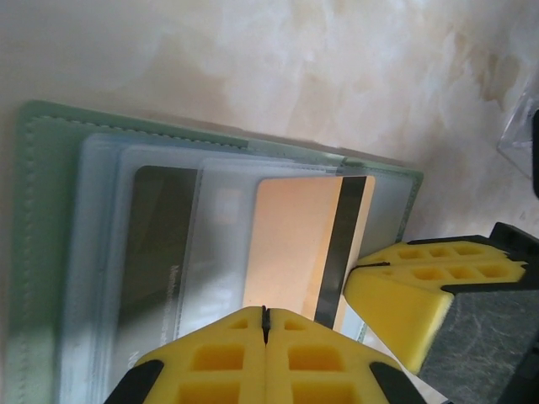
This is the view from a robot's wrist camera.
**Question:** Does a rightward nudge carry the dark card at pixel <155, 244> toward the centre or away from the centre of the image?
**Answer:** toward the centre

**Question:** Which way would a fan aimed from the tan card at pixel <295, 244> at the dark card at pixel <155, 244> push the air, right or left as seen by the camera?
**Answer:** left

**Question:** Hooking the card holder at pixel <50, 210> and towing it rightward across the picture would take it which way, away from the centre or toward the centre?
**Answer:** toward the centre

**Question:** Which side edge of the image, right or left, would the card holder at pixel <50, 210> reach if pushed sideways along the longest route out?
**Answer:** right

